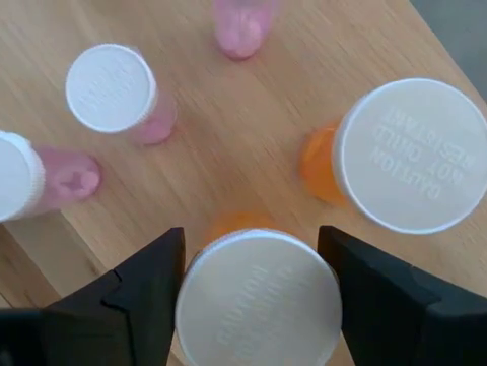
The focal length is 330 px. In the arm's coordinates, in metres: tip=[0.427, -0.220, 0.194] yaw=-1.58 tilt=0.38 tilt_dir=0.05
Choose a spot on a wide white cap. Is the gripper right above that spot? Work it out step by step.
Wide white cap: pixel (258, 297)
Spot straight below the gripper: (257, 239)
Offset right in the picture ≈ -0.003 m
Offset up in the picture ≈ -0.009 m
Picture right, in the arm's axes = (cos(yaw), sin(yaw)) = (cos(-1.58), sin(-1.58)) = (-0.009, -1.000)
Picture up, in the arm's axes = (-sin(yaw), cos(yaw)) = (1.000, -0.009)
Move = offset right · picture right + offset up · picture up = -0.003 · (-0.009, -1.000) + (-0.009) · (1.000, -0.009) = (-0.009, 0.003) m
Target = tip + move = (0.427, -0.220) + (-0.009, 0.003) = (0.418, -0.217) m
Length of the move = √((-0.009)² + 0.003²) = 0.009 m
Lined up (within 0.02 m)? 0.009 < 0.02, so yes
